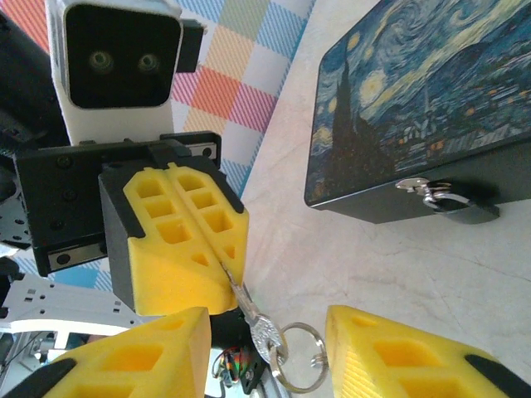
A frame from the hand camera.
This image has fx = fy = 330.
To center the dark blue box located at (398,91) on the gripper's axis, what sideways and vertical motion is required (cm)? You'd move 9.7 cm to the right and 3.9 cm up.
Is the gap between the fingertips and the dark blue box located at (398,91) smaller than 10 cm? No.
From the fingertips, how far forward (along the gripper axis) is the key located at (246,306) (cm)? Looks like 1.4 cm.
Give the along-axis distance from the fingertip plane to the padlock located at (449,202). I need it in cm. The padlock located at (449,202) is 13.6 cm ahead.
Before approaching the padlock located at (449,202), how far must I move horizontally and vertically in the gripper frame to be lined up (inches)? The in-plane displacement from the gripper axis to the padlock located at (449,202) amounts to 5.1 in to the right and 1.2 in down.
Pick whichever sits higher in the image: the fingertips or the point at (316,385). In the image, the fingertips appear higher than the point at (316,385).
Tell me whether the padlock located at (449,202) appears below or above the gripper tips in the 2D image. The padlock located at (449,202) appears above the gripper tips in the 2D image.
